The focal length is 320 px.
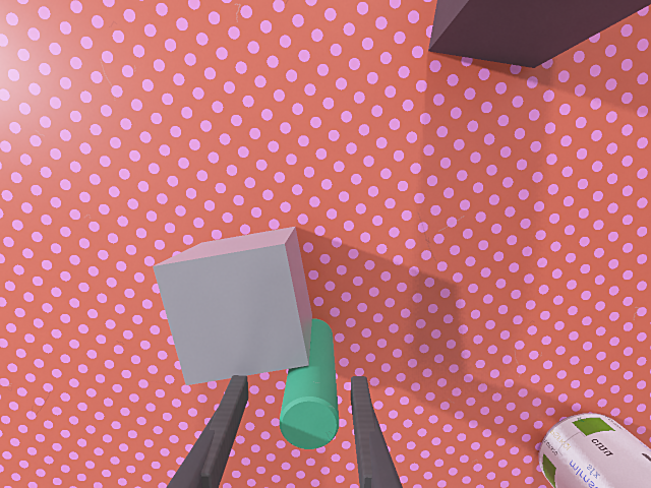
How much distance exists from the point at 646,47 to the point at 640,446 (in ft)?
0.654

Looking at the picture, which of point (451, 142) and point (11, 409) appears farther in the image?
point (11, 409)

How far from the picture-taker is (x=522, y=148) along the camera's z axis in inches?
6.43

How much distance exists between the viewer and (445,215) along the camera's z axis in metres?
0.169

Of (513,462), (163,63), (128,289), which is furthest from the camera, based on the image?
(513,462)

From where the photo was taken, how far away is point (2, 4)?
148 millimetres

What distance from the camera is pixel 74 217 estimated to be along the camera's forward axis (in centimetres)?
16.7

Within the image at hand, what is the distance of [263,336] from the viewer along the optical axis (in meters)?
0.126

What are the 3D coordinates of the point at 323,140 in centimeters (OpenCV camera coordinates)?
(-0.1, -5.2, 16.1)

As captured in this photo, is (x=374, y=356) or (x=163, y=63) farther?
(x=374, y=356)

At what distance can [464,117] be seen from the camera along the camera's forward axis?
160 mm

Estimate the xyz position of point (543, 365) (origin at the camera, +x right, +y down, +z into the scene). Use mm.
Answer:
(126, 70, 186)

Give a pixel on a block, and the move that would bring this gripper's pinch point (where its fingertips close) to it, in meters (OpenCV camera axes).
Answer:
[237,306], offset (-0.024, -0.033, -0.004)

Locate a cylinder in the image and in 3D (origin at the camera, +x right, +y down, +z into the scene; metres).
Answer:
(312, 394), at (-0.004, 0.053, 0.113)

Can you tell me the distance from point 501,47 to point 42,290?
258mm

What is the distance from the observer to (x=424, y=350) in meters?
0.183

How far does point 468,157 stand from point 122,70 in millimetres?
175

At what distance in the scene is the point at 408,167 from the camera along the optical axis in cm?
16.4

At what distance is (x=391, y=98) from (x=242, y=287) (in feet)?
0.377
